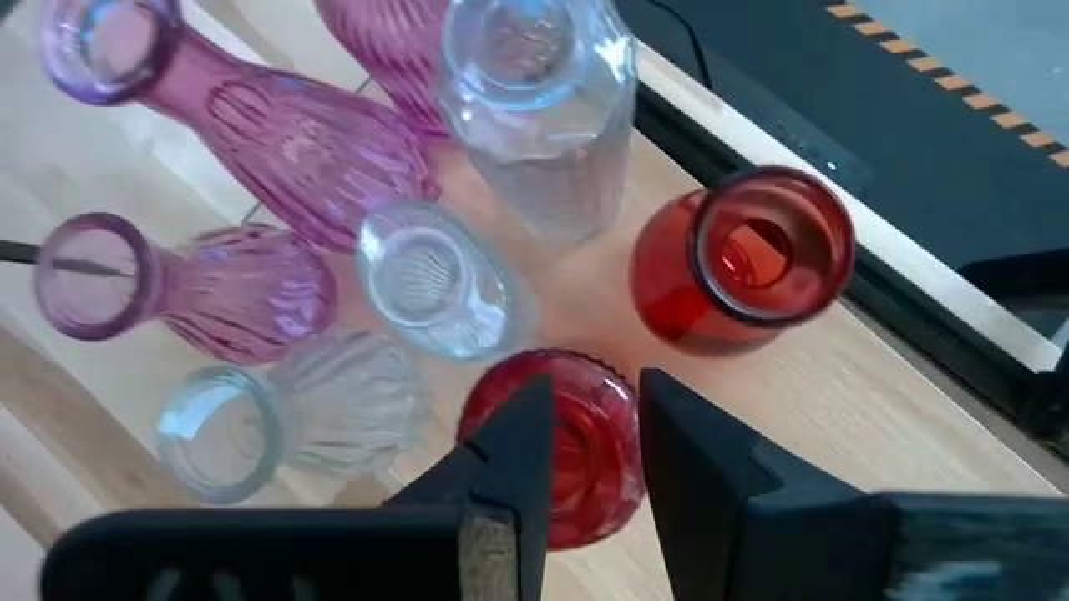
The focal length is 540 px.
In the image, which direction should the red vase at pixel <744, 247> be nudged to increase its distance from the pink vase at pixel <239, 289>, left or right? right
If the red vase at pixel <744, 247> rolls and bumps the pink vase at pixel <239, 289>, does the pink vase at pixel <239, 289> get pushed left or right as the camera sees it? left
